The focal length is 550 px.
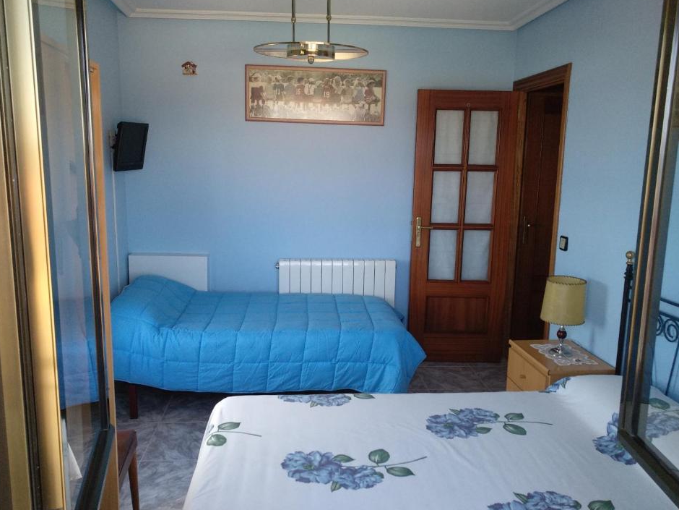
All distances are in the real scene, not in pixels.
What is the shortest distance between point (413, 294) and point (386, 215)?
67cm

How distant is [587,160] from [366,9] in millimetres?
1842

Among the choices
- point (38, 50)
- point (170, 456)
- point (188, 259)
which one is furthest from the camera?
point (188, 259)

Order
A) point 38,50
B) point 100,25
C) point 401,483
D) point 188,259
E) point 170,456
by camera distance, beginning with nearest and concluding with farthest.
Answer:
point 38,50 < point 401,483 < point 170,456 < point 100,25 < point 188,259

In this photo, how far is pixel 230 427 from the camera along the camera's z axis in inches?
82.2

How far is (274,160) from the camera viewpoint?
14.0 ft

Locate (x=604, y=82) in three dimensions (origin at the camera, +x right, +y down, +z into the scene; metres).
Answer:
(1.44, -0.94, 3.00)

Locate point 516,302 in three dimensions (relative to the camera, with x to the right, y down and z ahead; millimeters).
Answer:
(1466, 390, 4552)

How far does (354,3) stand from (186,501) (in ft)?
10.6

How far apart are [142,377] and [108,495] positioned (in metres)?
2.22

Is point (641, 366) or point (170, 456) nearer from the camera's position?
point (641, 366)

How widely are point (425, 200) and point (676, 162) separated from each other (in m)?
3.14

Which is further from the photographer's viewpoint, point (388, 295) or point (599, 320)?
point (388, 295)

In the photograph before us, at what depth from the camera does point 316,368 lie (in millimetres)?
3288

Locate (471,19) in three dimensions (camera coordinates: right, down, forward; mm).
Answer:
(972, -1736, 4044)

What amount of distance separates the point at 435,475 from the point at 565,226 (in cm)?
213

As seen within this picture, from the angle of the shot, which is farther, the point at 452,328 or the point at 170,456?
the point at 452,328

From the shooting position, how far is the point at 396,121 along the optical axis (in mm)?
4276

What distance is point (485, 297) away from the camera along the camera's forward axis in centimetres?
434

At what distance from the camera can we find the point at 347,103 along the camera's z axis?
4220 mm

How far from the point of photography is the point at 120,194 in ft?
13.4

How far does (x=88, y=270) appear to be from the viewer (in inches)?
38.9

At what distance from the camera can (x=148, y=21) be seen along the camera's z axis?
13.2 feet
